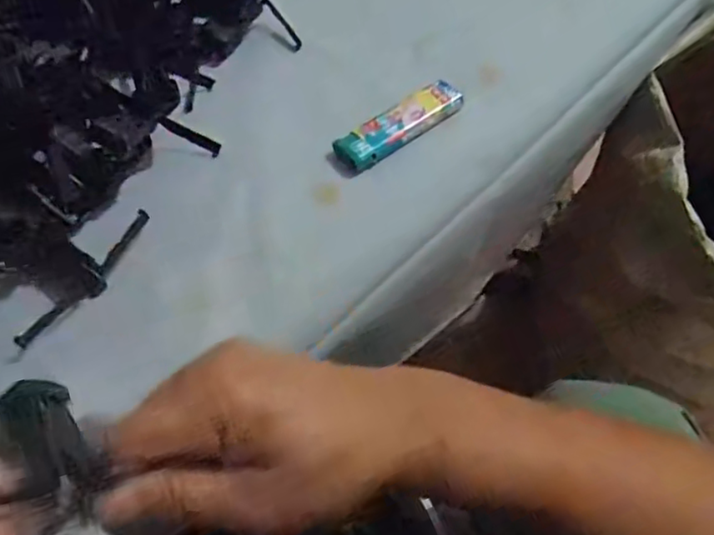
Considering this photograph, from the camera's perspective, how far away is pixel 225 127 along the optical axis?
36.5 centimetres

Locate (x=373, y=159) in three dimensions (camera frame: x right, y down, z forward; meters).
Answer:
(0.009, -0.059, 0.342)

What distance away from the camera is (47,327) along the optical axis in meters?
0.292

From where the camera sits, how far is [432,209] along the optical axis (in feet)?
1.123

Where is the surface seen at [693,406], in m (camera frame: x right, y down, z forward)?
(0.249, 0.103, 0.469)

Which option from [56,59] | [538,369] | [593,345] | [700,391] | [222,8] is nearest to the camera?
[56,59]

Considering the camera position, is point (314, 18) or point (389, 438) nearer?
point (389, 438)

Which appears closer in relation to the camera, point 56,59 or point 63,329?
point 63,329

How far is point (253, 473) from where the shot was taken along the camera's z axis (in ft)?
0.693

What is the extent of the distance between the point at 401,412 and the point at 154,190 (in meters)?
0.188

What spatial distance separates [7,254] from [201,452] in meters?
0.175

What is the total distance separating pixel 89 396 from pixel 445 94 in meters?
0.244

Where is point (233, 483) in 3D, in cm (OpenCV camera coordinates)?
(-4.1, 7.3, 21.0)

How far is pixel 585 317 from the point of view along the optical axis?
51.8 centimetres

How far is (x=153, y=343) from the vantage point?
283mm

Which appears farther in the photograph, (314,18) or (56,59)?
(314,18)

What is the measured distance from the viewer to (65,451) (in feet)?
0.701

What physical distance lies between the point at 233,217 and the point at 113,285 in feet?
0.227

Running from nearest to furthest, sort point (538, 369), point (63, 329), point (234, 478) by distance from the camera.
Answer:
1. point (234, 478)
2. point (63, 329)
3. point (538, 369)

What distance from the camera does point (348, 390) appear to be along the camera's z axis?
0.774 ft

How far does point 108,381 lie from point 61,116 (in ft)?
0.482

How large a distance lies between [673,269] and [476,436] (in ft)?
0.821

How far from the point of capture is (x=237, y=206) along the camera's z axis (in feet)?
1.101
